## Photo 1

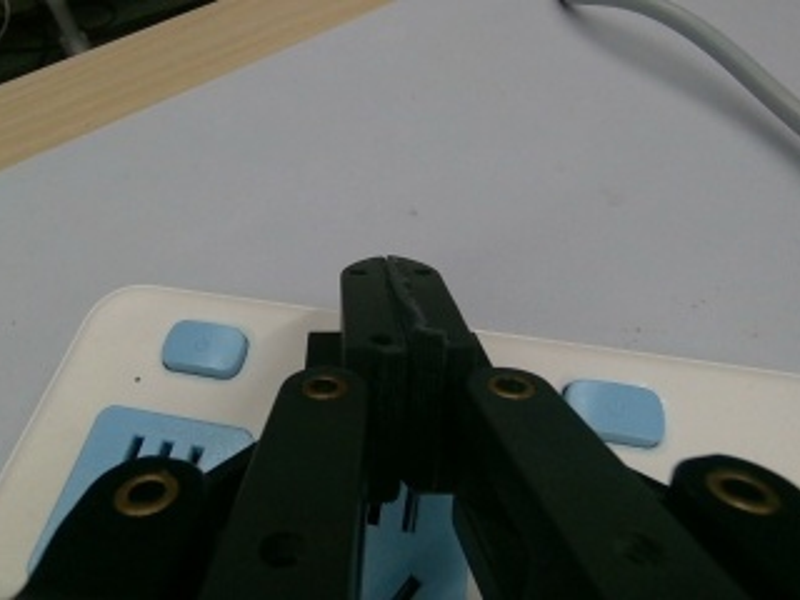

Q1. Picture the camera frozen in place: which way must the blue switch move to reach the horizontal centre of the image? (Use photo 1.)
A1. right

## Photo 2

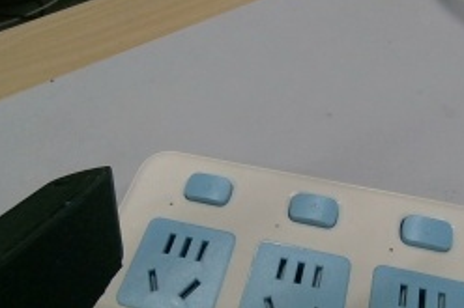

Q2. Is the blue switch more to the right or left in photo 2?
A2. right

